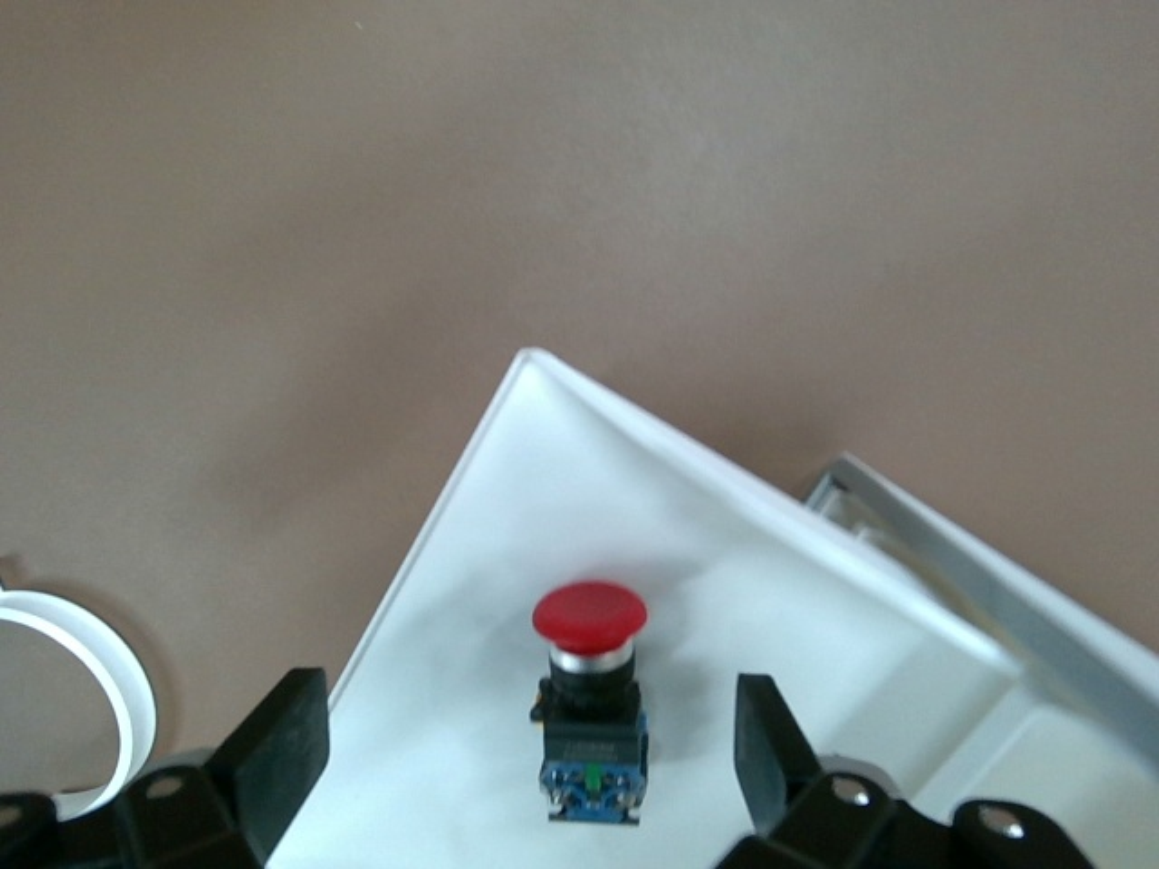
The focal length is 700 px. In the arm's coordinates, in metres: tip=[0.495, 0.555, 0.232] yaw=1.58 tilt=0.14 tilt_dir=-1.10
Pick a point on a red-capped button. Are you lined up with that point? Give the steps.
Red-capped button: at (589, 616)
Spot straight below the gripper: (584, 553)
Error right in the image ≈ 0.004 m
Error up in the image ≈ -0.015 m
Image right, in the arm's axes = (cos(yaw), sin(yaw)) = (cos(1.58), sin(1.58)) = (-0.009, 1.000)
Image up, in the arm's axes = (-sin(yaw), cos(yaw)) = (-1.000, -0.009)
Move = error right × image right + error up × image up = 0.004 × (-0.009, 1.000) + (-0.015) × (-1.000, -0.009) = (0.015, 0.004) m
Target = tip + move = (0.495, 0.555) + (0.015, 0.004) = (0.510, 0.559) m
Length of the move = √(0.015² + 0.004²) = 0.016 m
Lined up (within 0.02 m)? 0.016 < 0.02, so yes
